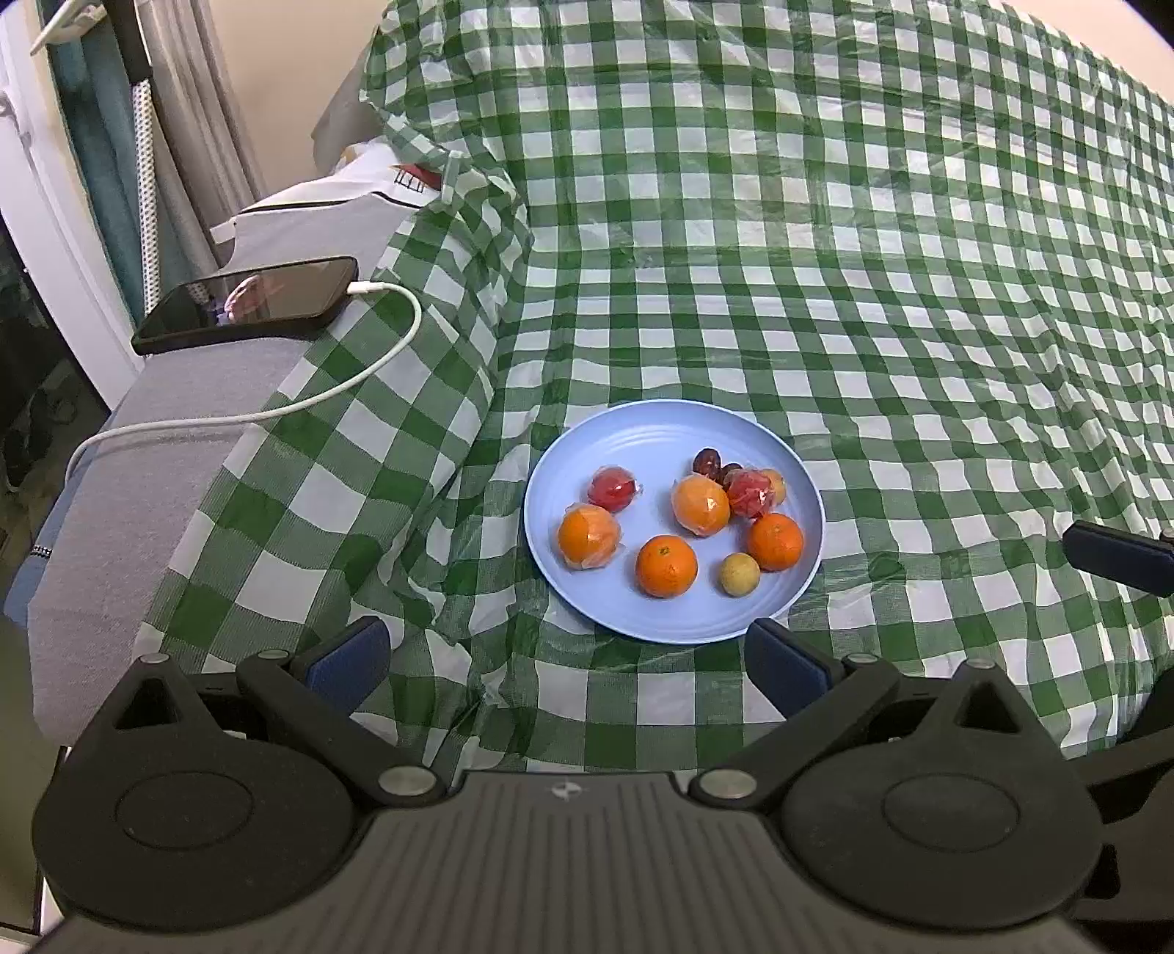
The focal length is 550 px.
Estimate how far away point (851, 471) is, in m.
0.38
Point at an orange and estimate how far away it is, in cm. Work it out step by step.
Pixel: (666, 561)
Endpoints: (635, 566), (697, 566)
Size in pixels = 697 − 635 = 62 px
True size ≈ 3.7 cm
Depth = focal length × true size ÷ size in pixels = 550 × 3.7 ÷ 62 = 32.8 cm
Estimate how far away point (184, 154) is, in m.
0.55
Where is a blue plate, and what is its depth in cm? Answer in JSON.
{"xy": [654, 439], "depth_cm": 40.6}
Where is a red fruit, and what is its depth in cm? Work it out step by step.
Pixel: (613, 488)
Endpoints: (592, 478), (632, 498)
Size in pixels = √((632 − 592)² + (498 − 478)²) = 45 px
True size ≈ 3.0 cm
Depth = focal length × true size ÷ size in pixels = 550 × 3.0 ÷ 45 = 36.7 cm
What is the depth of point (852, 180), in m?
0.53
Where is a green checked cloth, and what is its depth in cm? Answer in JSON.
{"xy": [886, 230], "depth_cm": 53.8}
